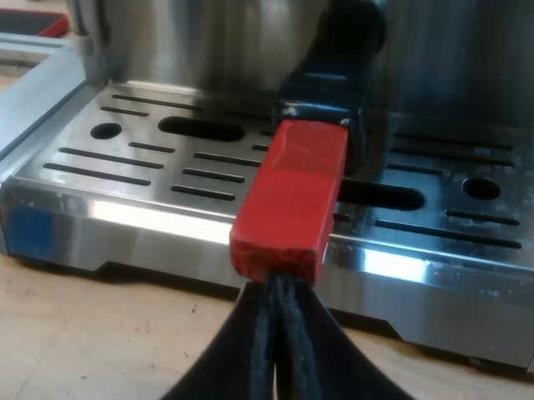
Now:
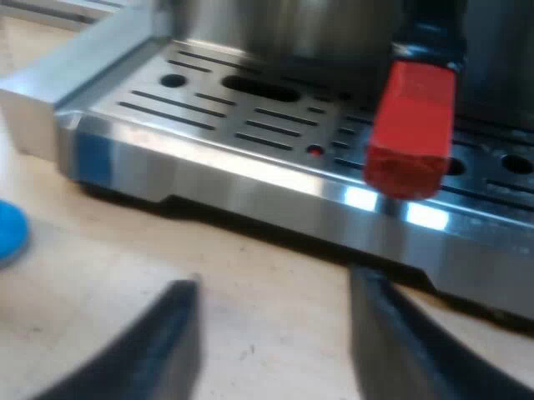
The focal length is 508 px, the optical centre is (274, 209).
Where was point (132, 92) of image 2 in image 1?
[60, 150]
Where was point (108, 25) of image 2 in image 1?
[42, 72]
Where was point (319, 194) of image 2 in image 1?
hidden
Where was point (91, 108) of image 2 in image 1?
[15, 175]
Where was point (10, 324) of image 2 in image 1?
out of view
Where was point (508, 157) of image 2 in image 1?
[471, 181]
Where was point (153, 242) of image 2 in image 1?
[95, 313]
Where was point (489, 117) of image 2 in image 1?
[448, 137]
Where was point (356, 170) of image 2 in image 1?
hidden
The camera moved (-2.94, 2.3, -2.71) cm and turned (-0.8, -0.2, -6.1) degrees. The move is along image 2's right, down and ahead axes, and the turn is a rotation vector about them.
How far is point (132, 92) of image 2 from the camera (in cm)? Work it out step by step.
Match in image 1: (60, 150)
Lens distortion: small
Without the rotation = (60, 150) rotated by (0.8, 0.2, 6.1) degrees = (70, 121)
Disparity in x = 70 - 132 = -62 px
Pixels from centre = 70 - 274 = -204 px
Depth = (focal length * move right - pixels from centre * move ahead) / disparity = (508 * (-2.94) - (-204) * (-2.71)) / (-62) = (-1493.52 - 552.84) / (-62) = -2046.36 / (-62) = 33.0 cm
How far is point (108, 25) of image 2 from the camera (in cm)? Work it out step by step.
Match in image 1: (42, 72)
Lens distortion: small
Without the rotation = (42, 72) rotated by (0.8, 0.2, 6.1) degrees = (59, 41)
Disparity in x = 59 - 108 = -49 px
Pixels from centre = 59 - 274 = -215 px
Depth = (focal length * move right - pixels from centre * move ahead) / disparity = (508 * (-2.94) - (-215) * (-2.71)) / (-49) = (-1493.52 - 582.65) / (-49) = -2076.17 / (-49) = 42.4 cm
